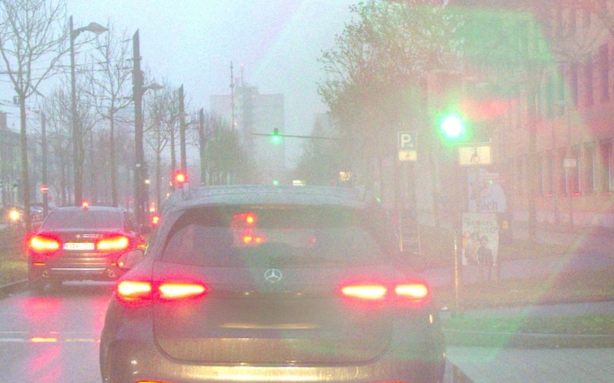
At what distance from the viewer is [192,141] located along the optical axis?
9632 millimetres

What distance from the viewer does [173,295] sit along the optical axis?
9692 mm

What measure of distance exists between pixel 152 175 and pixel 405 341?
1507 millimetres

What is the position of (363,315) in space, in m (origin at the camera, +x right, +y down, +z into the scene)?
(0.29, 0.62, 9.70)

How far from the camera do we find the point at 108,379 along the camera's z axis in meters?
9.63

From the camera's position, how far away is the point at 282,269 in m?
9.67

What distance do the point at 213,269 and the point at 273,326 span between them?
1.35 feet

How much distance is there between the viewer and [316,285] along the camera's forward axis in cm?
970

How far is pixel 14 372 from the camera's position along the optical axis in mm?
9604

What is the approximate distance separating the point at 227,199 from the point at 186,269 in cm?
40

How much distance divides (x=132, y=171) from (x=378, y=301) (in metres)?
1.39

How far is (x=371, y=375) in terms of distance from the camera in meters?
9.66

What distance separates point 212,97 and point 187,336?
1196 mm

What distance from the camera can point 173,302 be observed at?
31.8ft

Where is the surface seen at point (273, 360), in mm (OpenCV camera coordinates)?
(-166, 841, 9671)

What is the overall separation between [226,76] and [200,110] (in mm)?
220

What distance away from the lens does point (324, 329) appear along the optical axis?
965 centimetres

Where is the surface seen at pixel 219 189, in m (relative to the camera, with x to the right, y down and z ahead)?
(-0.44, -0.01, 9.71)
